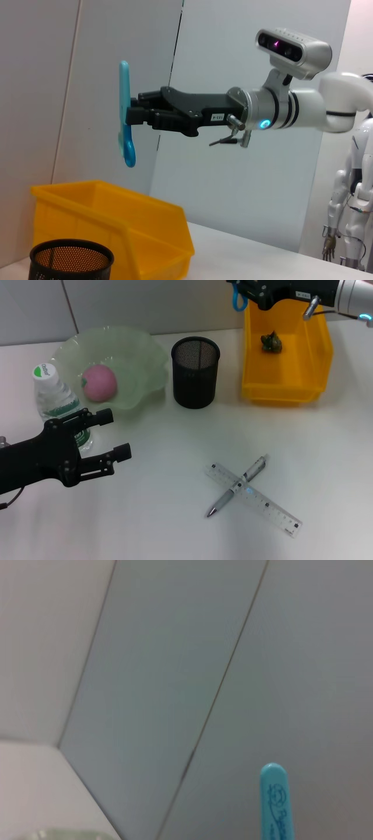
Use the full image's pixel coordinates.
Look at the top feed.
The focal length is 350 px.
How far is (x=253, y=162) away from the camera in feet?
2.896

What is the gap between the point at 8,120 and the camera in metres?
0.483

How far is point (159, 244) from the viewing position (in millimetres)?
565

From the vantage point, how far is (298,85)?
0.848 m

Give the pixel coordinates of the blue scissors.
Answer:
(125,114)

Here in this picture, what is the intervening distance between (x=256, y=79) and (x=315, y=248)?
199.0 cm

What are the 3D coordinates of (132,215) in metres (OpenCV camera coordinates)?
(-0.084, 0.125, 0.597)

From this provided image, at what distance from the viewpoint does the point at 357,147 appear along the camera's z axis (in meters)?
1.935

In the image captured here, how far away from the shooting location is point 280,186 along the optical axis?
0.864 m

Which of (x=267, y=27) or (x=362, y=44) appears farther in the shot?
(x=362, y=44)

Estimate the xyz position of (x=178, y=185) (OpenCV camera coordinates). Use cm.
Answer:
(-1.0, 11.7, 94.3)

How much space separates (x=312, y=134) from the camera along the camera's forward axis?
843 mm

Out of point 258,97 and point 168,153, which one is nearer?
point 258,97

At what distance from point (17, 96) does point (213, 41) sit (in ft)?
1.829

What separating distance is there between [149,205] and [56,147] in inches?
7.08

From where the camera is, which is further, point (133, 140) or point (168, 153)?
point (168, 153)

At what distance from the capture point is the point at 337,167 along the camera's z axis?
2.461m

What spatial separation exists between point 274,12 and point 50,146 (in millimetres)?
613
